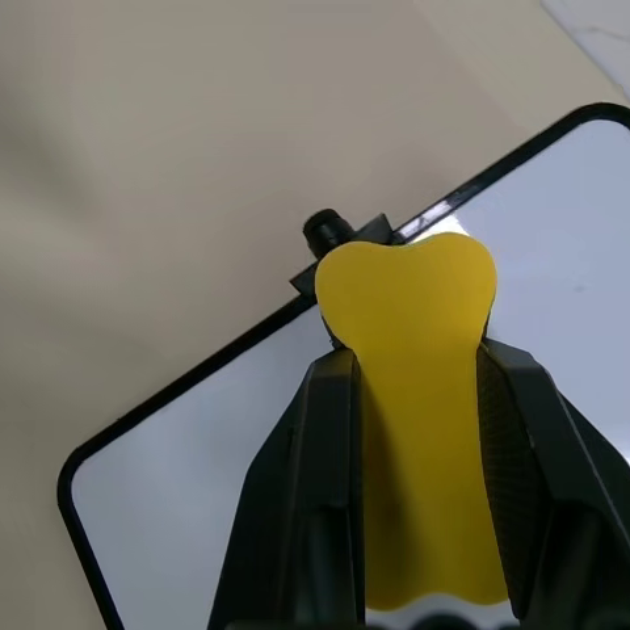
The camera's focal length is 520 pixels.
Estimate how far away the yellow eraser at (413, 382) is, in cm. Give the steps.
Actual size ~ 6.3 cm
Edge pixels: (404, 245), (427, 595)
Size in pixels = sqrt((427 - 404)**2 + (595 - 245)**2) = 351 px
Depth = focal length * actual size / size in pixels = 520 * 6.3 / 351 = 9.3 cm
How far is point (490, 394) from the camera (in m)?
0.086
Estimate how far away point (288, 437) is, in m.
0.073
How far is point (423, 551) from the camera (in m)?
0.091
